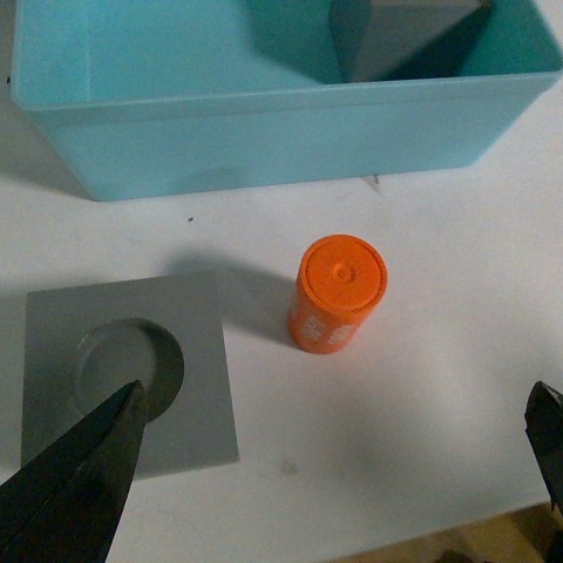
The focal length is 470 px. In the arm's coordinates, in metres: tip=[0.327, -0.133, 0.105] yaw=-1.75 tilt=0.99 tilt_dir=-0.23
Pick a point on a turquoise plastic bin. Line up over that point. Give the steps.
Turquoise plastic bin: pixel (232, 110)
Where the gripper would land: (263, 470)
Gap right in the picture: about -0.030 m
Gap up in the picture: about 0.171 m
Picture right, in the arm's axes = (cos(yaw), sin(yaw)) = (cos(-1.75), sin(-1.75)) = (-0.178, -0.984)
Picture up, in the arm's axes = (-sin(yaw), cos(yaw)) = (0.984, -0.178)
Move = gap right * picture right + gap up * picture up = -0.030 * (-0.178, -0.984) + 0.171 * (0.984, -0.178) = (0.174, -0.001) m
New position = tip + move = (0.327, -0.133) + (0.174, -0.001) = (0.501, -0.134) m
Distance to move = sqrt(0.174^2 + (-0.001)^2) = 0.174 m
Already lined up (within 0.02 m)? 0.174 >= 0.02, so no
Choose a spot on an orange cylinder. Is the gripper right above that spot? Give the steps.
Orange cylinder: pixel (343, 278)
Where the gripper would land: (263, 470)
Gap right in the picture: about 0.030 m
Gap up in the picture: about 0.082 m
Picture right, in the arm's axes = (cos(yaw), sin(yaw)) = (cos(-1.75), sin(-1.75)) = (-0.178, -0.984)
Picture up, in the arm's axes = (-sin(yaw), cos(yaw)) = (0.984, -0.178)
Move = gap right * picture right + gap up * picture up = 0.030 * (-0.178, -0.984) + 0.082 * (0.984, -0.178) = (0.075, -0.044) m
New position = tip + move = (0.327, -0.133) + (0.075, -0.044) = (0.402, -0.177) m
Distance to move = sqrt(0.075^2 + (-0.044)^2) = 0.087 m
Lined up (within 0.02 m)? 0.087 >= 0.02, so no
